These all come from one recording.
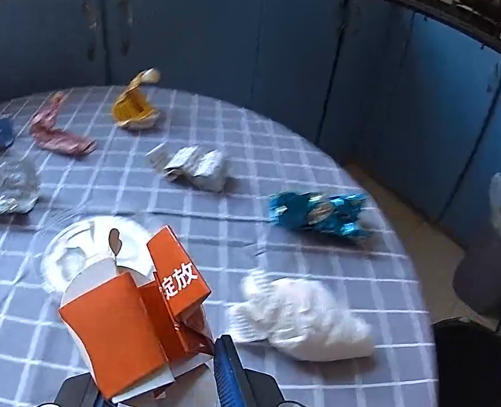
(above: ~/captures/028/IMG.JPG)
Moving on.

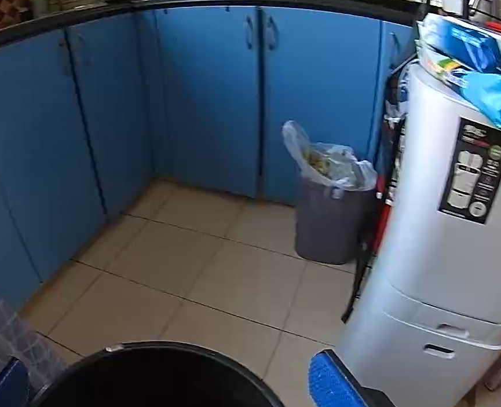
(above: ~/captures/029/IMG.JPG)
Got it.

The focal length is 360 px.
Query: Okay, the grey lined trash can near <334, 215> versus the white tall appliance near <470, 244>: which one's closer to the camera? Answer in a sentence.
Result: Depth-wise, of the grey lined trash can near <334, 215> and the white tall appliance near <470, 244>, the nearer is the white tall appliance.
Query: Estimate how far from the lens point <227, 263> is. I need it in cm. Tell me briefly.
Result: The depth of point <227, 263> is 114.2 centimeters.
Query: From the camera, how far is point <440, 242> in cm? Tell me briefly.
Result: From the lens, point <440, 242> is about 47.6 centimeters away.
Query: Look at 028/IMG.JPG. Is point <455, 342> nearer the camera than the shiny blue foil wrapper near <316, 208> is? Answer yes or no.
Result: no
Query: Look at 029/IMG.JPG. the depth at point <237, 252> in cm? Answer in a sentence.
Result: Relative to the camera, point <237, 252> sits at a depth of 118.6 centimeters.
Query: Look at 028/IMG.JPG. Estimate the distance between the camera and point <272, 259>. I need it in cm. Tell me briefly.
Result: The depth of point <272, 259> is 24.3 centimeters.
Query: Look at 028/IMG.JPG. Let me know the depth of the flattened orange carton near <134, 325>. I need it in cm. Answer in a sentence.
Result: Relative to the camera, the flattened orange carton near <134, 325> sits at a depth of 8.6 centimeters.
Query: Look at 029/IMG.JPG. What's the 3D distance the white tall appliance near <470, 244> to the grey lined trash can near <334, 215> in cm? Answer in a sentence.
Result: Taking depth into account, the white tall appliance near <470, 244> and the grey lined trash can near <334, 215> are 59.6 centimeters apart.
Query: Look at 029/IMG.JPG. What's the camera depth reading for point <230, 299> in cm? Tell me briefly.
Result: In camera coordinates, point <230, 299> has a depth of 101.2 centimeters.
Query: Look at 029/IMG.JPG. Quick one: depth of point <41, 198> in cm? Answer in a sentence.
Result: Judging by eye, point <41, 198> is 88.8 centimeters from the camera.
